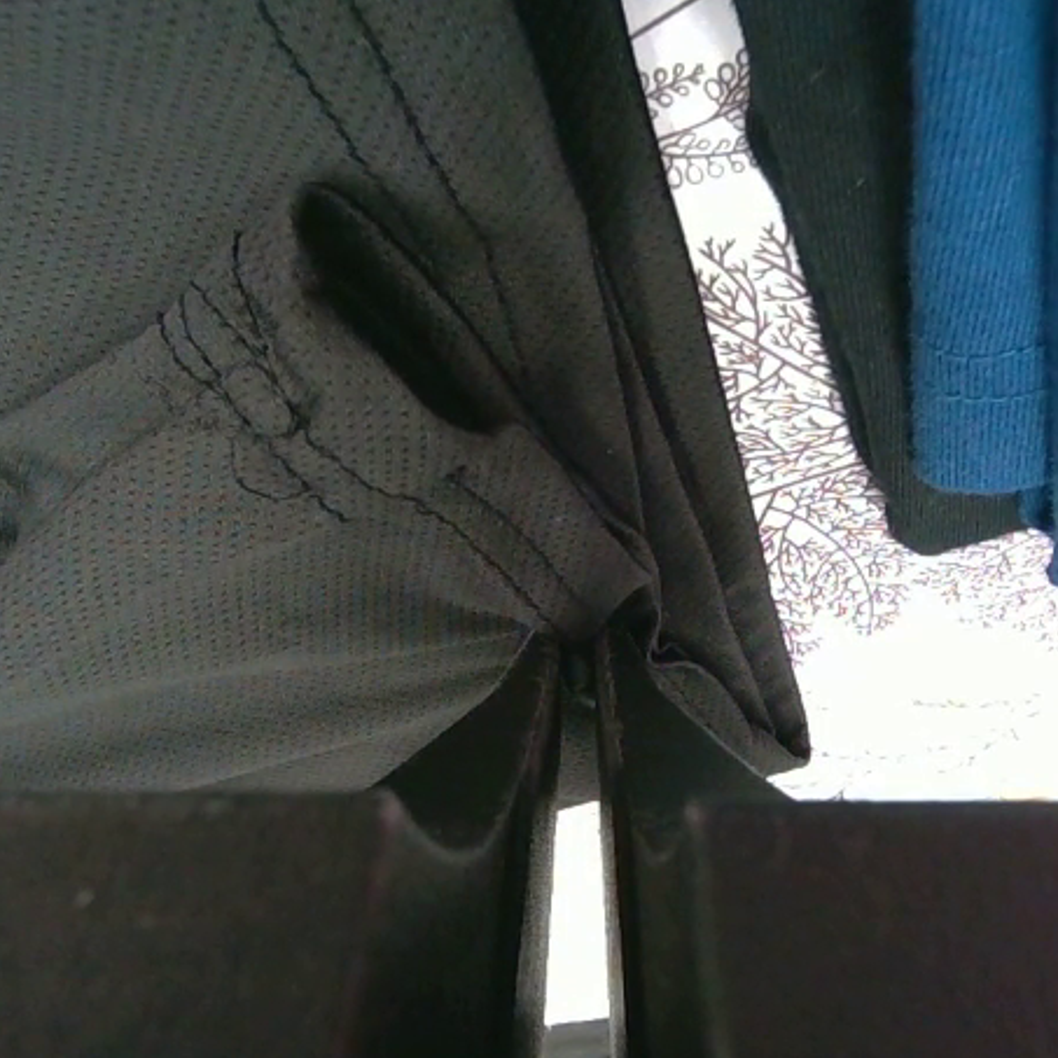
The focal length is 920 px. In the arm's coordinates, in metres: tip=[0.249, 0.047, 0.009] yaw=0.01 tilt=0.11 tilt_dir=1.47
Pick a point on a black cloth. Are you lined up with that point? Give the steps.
Black cloth: pixel (827, 15)
Going straight down, the gripper lands at: (578, 639)
Offset right in the image ≈ 0.021 m
Offset up in the image ≈ 0.096 m
Image right, in the arm's axes = (cos(yaw), sin(yaw)) = (cos(0.01), sin(0.01)) = (1.000, 0.010)
Image up, in the arm's axes = (-sin(yaw), cos(yaw)) = (-0.010, 1.000)
Move = offset right * image right + offset up * image up = 0.021 * (1.000, 0.010) + 0.096 * (-0.010, 1.000) = (0.020, 0.096) m
New position = tip + move = (0.249, 0.047) + (0.020, 0.096) = (0.269, 0.143) m
Distance to move = sqrt(0.020^2 + 0.096^2) = 0.098 m
Lined up (within 0.02 m)? 0.098 >= 0.02, so no
